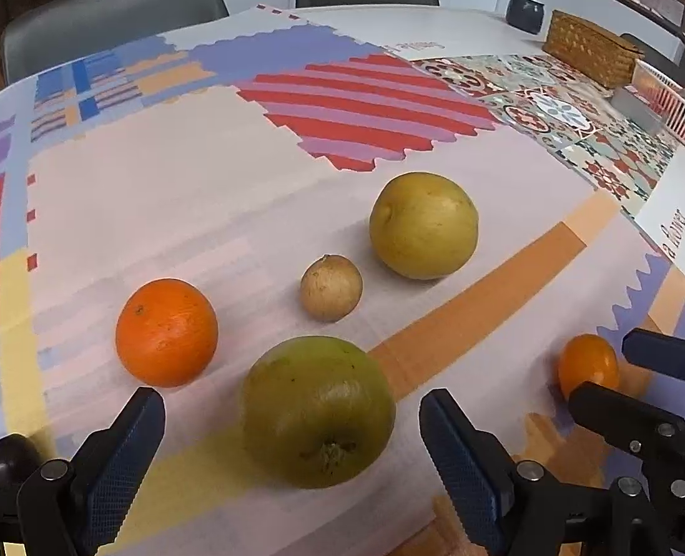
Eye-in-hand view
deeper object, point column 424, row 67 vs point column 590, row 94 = point column 590, row 94
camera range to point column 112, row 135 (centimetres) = 24.8
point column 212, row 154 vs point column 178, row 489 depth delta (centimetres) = 12.1
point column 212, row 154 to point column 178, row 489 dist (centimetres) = 20.2
